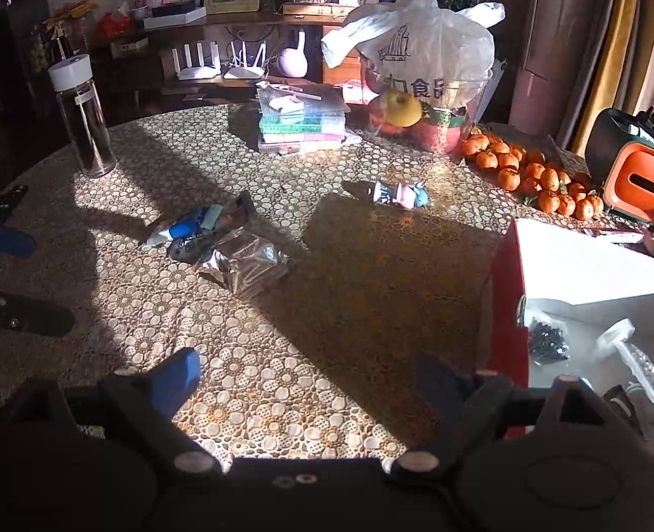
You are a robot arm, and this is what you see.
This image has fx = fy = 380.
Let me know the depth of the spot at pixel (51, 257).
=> I'd estimate 41.5 centimeters.
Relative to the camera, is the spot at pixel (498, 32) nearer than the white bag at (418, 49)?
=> No.
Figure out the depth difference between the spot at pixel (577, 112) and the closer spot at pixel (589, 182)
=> 69.4 centimeters more distance.
